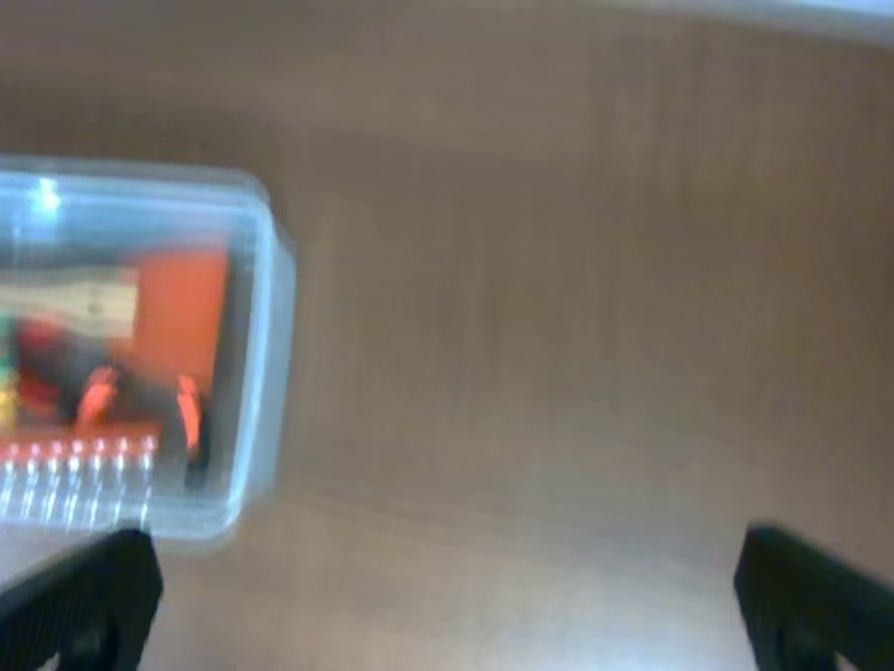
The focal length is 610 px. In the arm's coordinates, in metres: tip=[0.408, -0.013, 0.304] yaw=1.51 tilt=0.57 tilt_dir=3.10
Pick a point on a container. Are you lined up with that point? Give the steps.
Container: pixel (75, 286)
Going straight down, the gripper lands at: (449, 452)
Error right in the picture ≈ -0.243 m
Error up in the picture ≈ 0.106 m
Picture right, in the arm's axes = (cos(yaw), sin(yaw)) = (cos(1.51), sin(1.51)) = (0.061, 0.998)
Picture up, in the arm's axes = (-sin(yaw), cos(yaw)) = (-0.998, 0.061)
Move = error right × picture right + error up × picture up = -0.243 × (0.061, 0.998) + 0.106 × (-0.998, 0.061) = (-0.121, -0.236) m
Target = tip + move = (0.408, -0.013) + (-0.121, -0.236) = (0.287, -0.249) m
Length of the move = √((-0.121)² + (-0.236)²) = 0.265 m
Lined up (within 0.02 m)? 0.265 ≥ 0.02, so no
